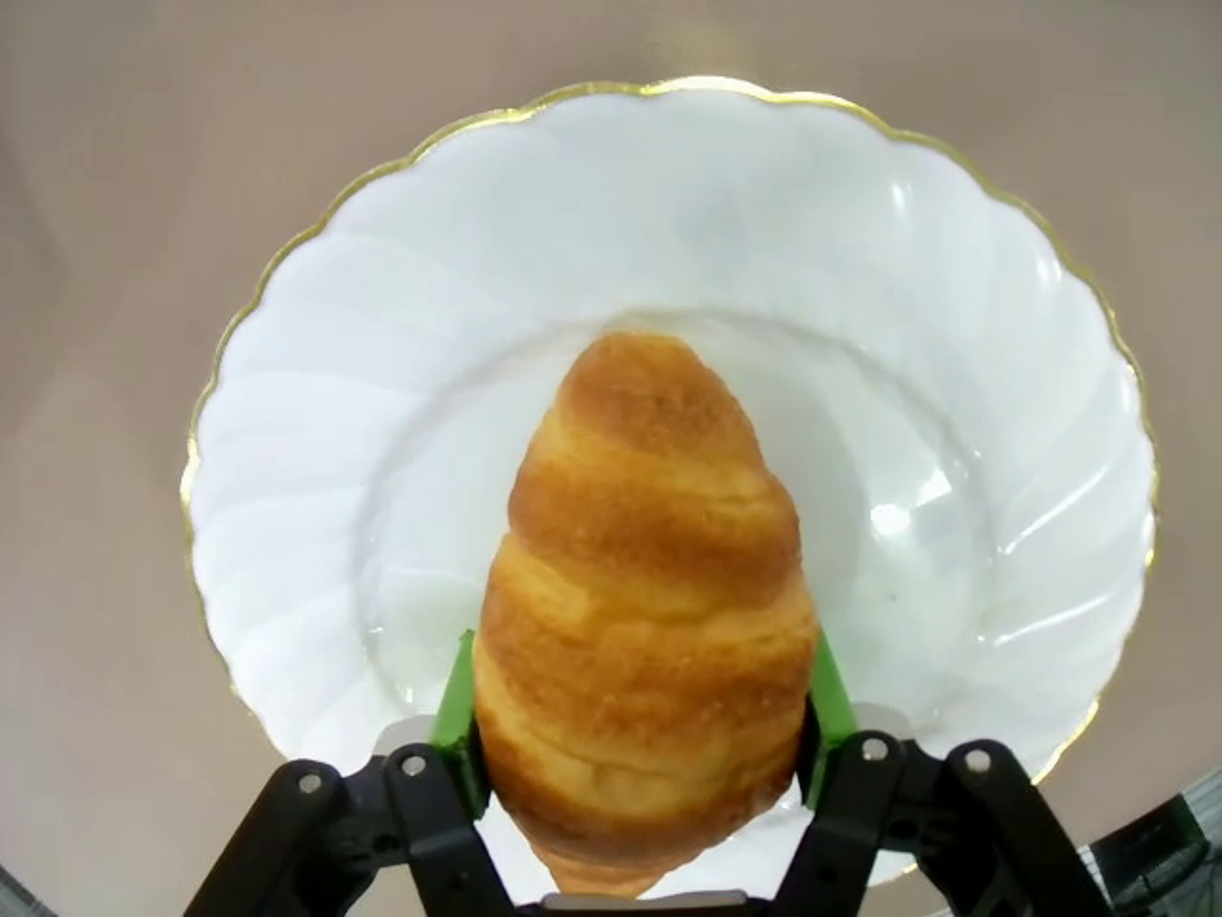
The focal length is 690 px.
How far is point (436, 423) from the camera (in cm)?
12.5
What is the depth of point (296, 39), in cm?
10.4
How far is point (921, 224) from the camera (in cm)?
10.0
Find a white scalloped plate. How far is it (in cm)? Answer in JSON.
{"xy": [993, 438], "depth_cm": 11.7}
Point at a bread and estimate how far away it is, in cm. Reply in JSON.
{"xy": [646, 575], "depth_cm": 9.7}
